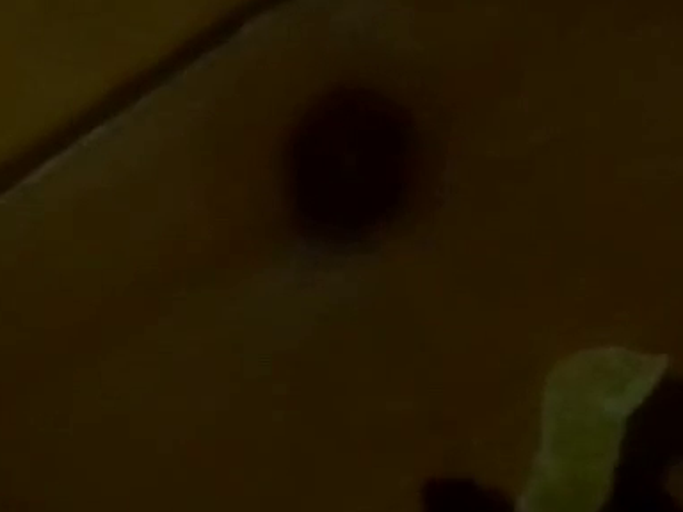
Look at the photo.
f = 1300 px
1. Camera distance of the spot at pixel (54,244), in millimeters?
163 mm
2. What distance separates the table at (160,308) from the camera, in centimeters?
16.4 cm
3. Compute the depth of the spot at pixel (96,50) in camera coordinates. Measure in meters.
0.158 m
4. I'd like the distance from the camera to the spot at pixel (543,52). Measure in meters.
0.155 m
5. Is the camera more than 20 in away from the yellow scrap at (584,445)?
no
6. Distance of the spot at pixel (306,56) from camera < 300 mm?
yes
